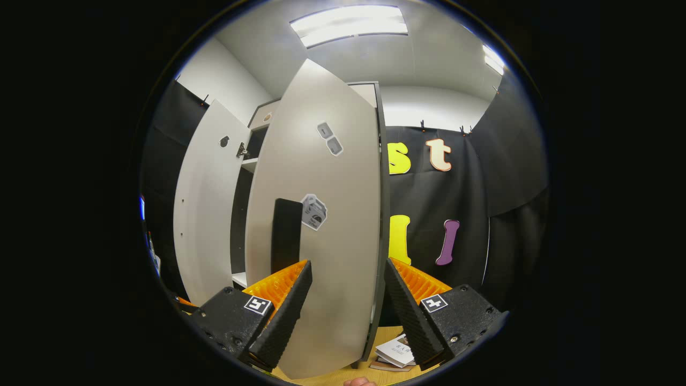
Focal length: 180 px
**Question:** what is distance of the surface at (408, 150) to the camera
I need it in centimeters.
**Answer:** around 98.5 cm

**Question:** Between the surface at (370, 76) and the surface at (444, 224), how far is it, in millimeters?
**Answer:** around 1843 mm

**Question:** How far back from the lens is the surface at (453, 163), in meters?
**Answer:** around 0.927 m

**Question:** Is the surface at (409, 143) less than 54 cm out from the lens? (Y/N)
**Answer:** N

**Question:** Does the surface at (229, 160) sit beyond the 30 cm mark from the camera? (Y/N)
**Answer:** Y

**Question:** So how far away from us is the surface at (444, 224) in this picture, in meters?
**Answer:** around 0.870 m

